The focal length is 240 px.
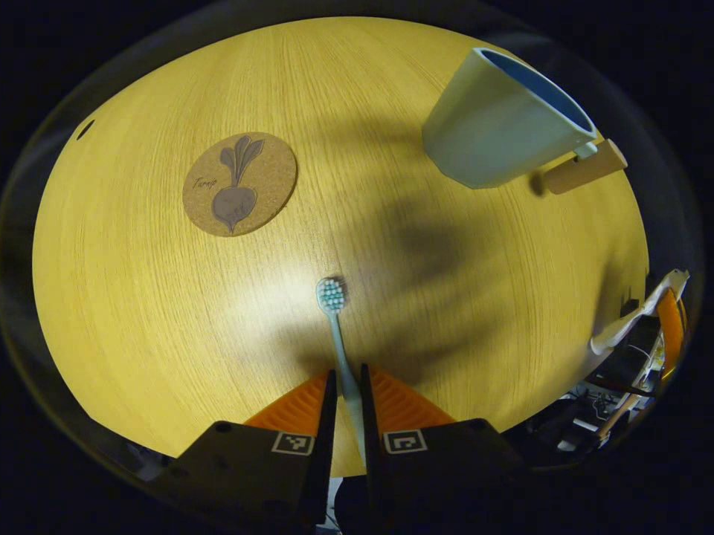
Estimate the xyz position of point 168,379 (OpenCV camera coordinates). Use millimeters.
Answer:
(-146, 98, 121)

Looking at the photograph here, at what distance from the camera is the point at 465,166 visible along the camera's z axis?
12.2cm

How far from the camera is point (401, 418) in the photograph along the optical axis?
80mm

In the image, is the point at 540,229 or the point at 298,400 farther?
the point at 540,229

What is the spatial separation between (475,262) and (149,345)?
0.249 metres

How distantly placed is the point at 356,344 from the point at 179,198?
0.167m

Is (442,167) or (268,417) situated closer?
(268,417)

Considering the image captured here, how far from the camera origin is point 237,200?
12.9 cm

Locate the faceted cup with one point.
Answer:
(503, 126)

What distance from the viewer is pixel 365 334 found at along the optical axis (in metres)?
0.136

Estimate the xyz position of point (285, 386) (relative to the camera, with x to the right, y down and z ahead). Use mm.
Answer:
(-45, 86, 131)

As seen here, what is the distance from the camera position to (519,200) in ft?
0.490

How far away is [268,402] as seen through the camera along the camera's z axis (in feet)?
0.422

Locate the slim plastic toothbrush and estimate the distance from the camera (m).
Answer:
[338,327], 0.133 m

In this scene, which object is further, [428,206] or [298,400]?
[428,206]

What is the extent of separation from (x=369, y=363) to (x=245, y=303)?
8.6 centimetres

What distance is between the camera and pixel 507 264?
146mm

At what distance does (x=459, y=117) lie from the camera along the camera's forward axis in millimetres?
90

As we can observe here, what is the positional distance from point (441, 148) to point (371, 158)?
46 millimetres

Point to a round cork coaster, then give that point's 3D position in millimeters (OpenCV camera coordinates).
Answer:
[240,183], at (-73, -61, 129)
